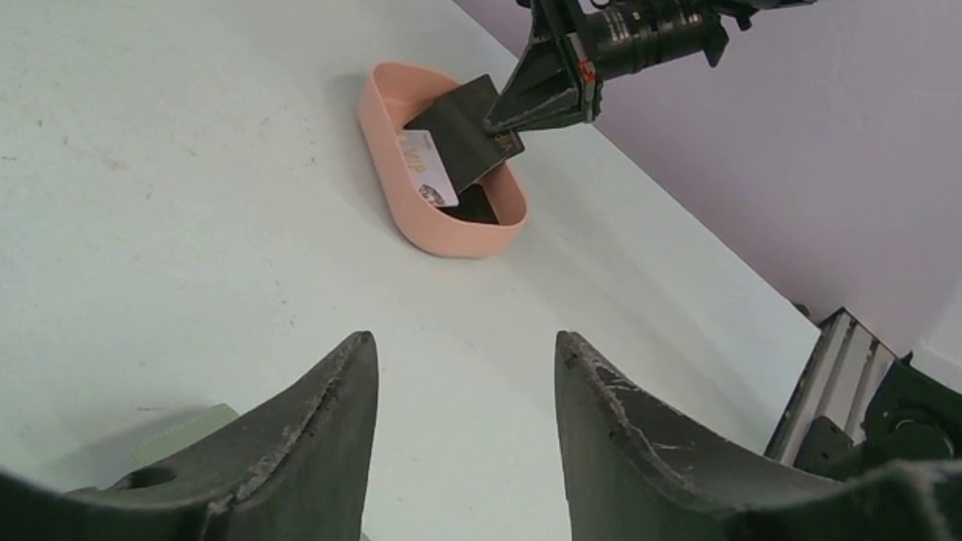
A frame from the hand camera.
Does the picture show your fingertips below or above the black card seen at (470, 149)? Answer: The fingertips appear below the black card seen at (470, 149) in the picture.
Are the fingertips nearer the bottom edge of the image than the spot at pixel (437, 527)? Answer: No.
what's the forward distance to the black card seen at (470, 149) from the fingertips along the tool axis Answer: 34.8 cm more.
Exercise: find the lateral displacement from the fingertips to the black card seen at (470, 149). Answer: Should be 0.2 cm to the right.
